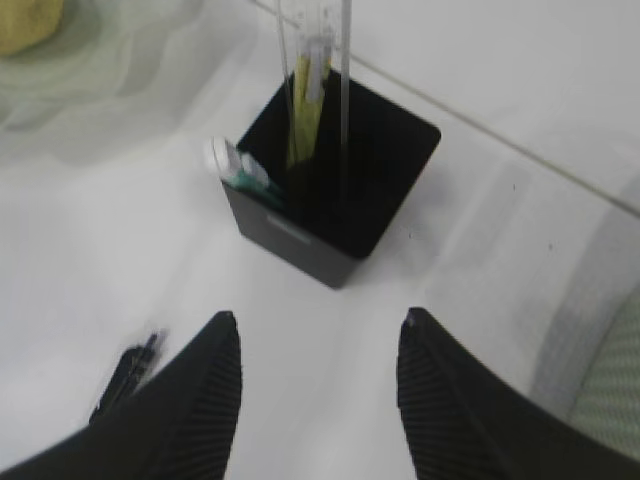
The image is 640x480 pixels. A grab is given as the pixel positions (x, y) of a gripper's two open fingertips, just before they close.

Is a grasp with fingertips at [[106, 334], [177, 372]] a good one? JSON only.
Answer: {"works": true}

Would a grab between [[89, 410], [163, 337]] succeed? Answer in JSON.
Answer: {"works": false, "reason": "slips"}

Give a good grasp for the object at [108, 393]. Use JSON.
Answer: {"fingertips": [[101, 359], [160, 386]]}

